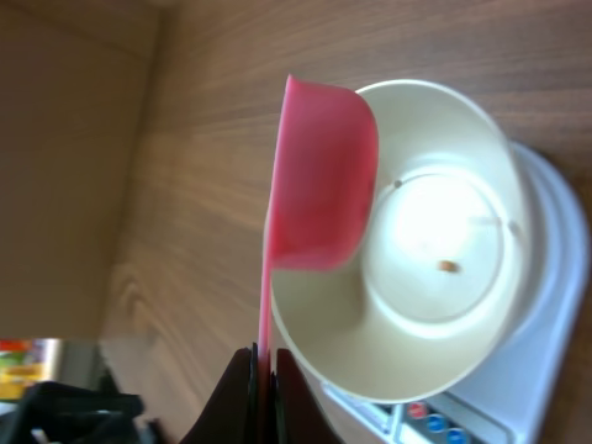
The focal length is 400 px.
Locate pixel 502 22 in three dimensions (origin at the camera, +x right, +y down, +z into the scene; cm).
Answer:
(13.9, -13.5, 28.0)

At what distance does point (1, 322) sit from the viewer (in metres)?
0.803

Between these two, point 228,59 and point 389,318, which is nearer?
point 389,318

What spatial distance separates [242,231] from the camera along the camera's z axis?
49.4 cm

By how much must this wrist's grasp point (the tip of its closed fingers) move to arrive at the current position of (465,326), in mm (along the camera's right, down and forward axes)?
(102, 23, 135)

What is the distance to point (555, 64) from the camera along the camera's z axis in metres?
0.252

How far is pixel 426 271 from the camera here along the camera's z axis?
25.8cm

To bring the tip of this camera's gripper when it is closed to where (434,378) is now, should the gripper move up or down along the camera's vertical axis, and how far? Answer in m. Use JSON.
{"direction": "down", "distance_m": 0.039}

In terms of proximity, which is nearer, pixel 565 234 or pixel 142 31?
pixel 565 234

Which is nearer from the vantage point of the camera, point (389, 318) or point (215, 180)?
point (389, 318)

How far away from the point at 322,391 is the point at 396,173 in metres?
0.208

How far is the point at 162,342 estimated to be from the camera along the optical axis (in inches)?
25.06

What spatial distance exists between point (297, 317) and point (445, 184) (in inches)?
4.93

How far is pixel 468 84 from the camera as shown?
0.293 m

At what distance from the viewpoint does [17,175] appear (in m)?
0.753

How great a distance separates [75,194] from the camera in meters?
0.828

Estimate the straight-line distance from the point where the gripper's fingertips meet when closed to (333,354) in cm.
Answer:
16.0

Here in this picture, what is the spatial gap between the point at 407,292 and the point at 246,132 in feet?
1.082

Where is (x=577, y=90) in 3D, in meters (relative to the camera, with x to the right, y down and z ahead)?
(0.162, -0.076, 0.241)

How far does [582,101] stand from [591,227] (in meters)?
0.072

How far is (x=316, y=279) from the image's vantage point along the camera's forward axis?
288mm

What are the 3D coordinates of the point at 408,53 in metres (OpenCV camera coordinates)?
(0.092, -0.138, 0.335)

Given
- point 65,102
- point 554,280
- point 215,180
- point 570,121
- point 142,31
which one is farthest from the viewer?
point 142,31

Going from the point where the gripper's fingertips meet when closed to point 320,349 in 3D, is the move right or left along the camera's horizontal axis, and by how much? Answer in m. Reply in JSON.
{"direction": "right", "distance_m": 0.022}

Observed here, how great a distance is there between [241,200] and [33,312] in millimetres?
647

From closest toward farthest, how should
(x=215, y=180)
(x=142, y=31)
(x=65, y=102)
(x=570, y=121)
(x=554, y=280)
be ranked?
(x=554, y=280) < (x=570, y=121) < (x=215, y=180) < (x=65, y=102) < (x=142, y=31)

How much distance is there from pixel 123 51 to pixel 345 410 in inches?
32.14
